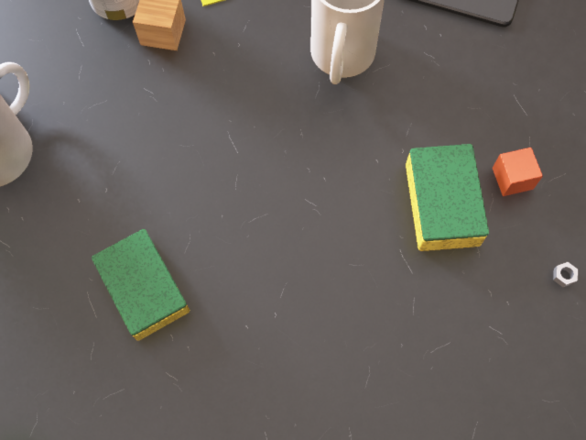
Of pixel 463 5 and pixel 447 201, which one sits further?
pixel 463 5

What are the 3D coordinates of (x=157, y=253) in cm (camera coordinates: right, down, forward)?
(-12.6, 3.1, 69.2)

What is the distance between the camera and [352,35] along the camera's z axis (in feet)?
2.363

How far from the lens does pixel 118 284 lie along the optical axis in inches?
26.83

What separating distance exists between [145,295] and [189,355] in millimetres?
68

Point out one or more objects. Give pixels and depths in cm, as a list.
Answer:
- cube [516,171]: 71.4 cm
- mug [346,30]: 70.3 cm

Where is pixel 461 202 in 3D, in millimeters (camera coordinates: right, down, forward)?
(157, -17, 700)

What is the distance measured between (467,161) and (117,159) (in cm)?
34.7

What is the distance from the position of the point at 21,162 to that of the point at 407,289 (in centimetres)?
39.9

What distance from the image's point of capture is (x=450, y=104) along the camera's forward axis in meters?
0.777

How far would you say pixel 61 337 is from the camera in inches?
27.27

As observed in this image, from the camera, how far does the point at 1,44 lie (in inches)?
31.84

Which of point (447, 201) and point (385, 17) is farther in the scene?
point (385, 17)

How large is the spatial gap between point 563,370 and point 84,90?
550 mm

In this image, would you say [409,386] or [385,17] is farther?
[385,17]

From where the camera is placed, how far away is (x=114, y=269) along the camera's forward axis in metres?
0.687

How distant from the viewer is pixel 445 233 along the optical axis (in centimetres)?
68.9

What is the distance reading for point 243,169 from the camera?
75.3 centimetres
